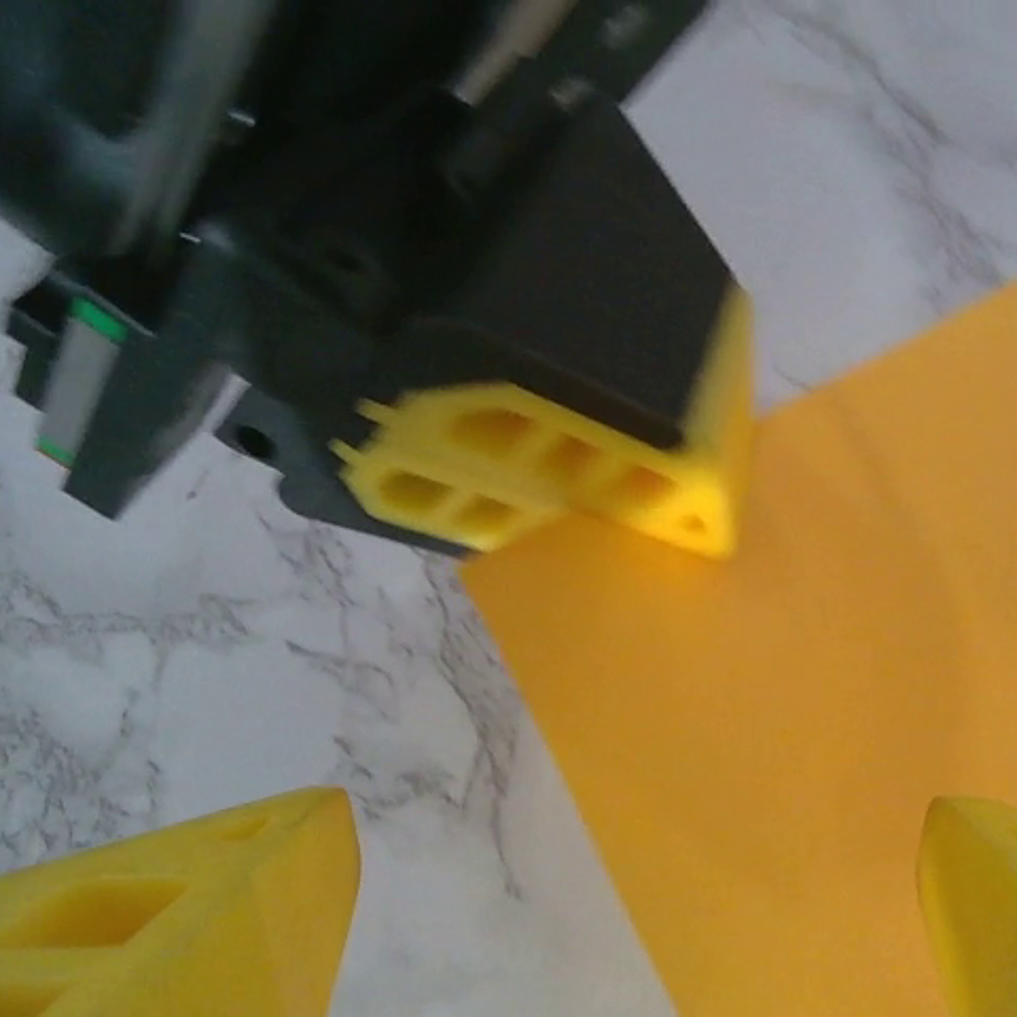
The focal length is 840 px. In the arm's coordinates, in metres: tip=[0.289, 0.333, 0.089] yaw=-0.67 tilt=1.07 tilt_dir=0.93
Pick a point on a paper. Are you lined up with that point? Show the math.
Paper: pixel (1009, 573)
Where the gripper would land if lowered straight down: (661, 953)
Offset right in the picture ≈ 0.079 m
Offset up in the picture ≈ 0.077 m
Picture right, in the arm's axes = (cos(yaw), sin(yaw)) = (cos(-0.67), sin(-0.67)) = (0.784, -0.621)
Picture up, in the arm's axes = (-sin(yaw), cos(yaw)) = (0.621, 0.784)
Move = offset right · picture right + offset up · picture up = 0.079 · (0.784, -0.621) + 0.077 · (0.621, 0.784) = (0.110, 0.011) m
Goal = tip + move = (0.289, 0.333) + (0.110, 0.011) = (0.399, 0.344) m
Length of the move = √(0.110² + 0.011²) = 0.111 m
Lined up (within 0.02 m)? 0.111 ≥ 0.02, so no
